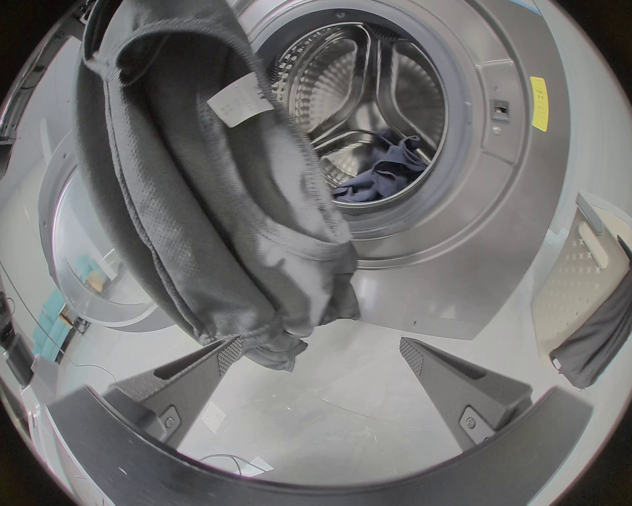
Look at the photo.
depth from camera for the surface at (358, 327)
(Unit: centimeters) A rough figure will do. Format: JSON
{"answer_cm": 45}
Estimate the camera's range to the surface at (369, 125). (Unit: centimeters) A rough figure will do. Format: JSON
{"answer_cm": 37}
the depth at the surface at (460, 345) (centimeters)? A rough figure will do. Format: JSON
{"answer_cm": 31}
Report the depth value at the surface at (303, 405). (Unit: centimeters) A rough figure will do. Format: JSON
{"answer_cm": 32}
